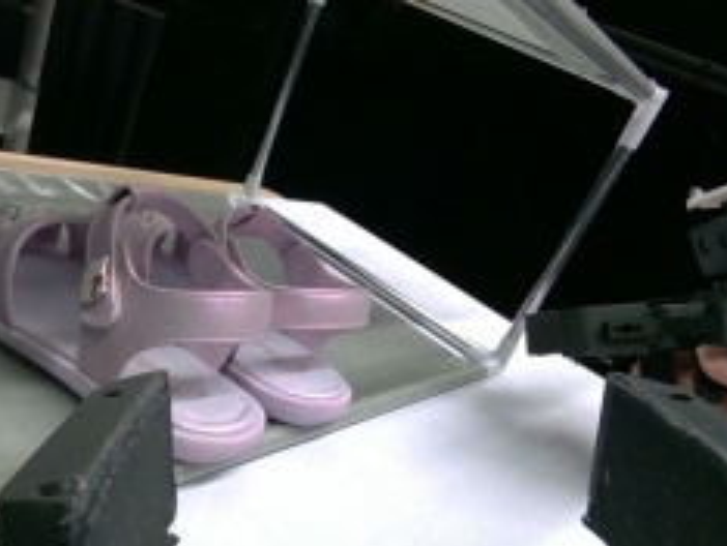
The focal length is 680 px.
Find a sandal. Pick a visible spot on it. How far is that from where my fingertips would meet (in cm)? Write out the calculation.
Where the fingertips would meet: pixel (383, 417), depth ≈ 11.4 cm
Sandal: pixel (91, 311), depth ≈ 22.5 cm
Ahead = object depth − fingertip depth = 22.5 − 11.4 = 11.1 cm
Right of the fingertips ≈ -8.8 cm
Down from the fingertips ≈ -2.8 cm
Total distance = √(ahead² + right² + down²) = √(11.1² + (-8.8)² + (-2.8)²) = 14.4 cm
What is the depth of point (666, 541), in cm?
8.4
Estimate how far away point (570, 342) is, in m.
0.330
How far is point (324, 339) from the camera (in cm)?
32.1
